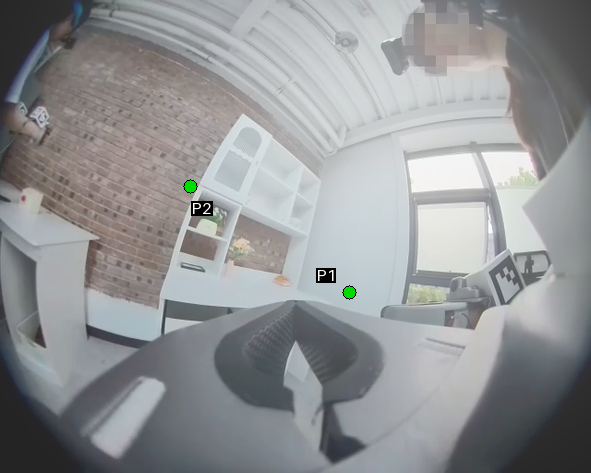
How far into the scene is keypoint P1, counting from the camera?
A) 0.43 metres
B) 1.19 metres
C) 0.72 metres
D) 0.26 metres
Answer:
B
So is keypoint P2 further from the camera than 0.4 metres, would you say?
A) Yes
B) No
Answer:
A
